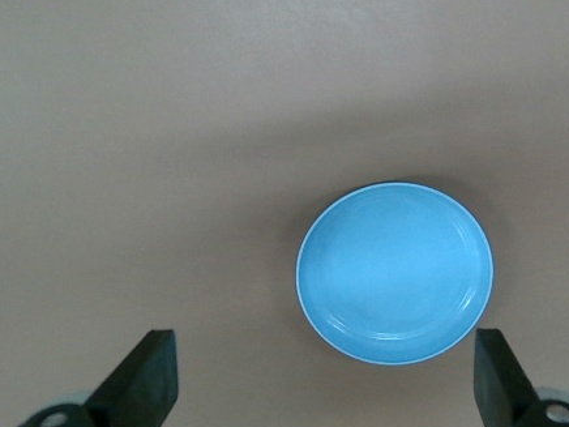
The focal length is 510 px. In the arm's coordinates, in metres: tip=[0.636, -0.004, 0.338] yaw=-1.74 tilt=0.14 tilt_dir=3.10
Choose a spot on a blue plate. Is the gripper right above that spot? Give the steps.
Blue plate: at (394, 273)
Going straight down, the gripper lands at: (341, 133)
Gap right in the image ≈ 0.052 m
Gap up in the image ≈ -0.147 m
Image right, in the arm's axes = (cos(yaw), sin(yaw)) = (cos(-1.74), sin(-1.74)) = (-0.168, -0.986)
Image up, in the arm's axes = (-sin(yaw), cos(yaw)) = (0.986, -0.168)
Move = gap right × image right + gap up × image up = 0.052 × (-0.168, -0.986) + (-0.147) × (0.986, -0.168) = (-0.154, -0.027) m
Goal = tip + move = (0.636, -0.004) + (-0.154, -0.027) = (0.482, -0.031) m
Distance to move = √((-0.154)² + (-0.027)²) = 0.156 m
Lined up (within 0.02 m)? 0.156 ≥ 0.02, so no
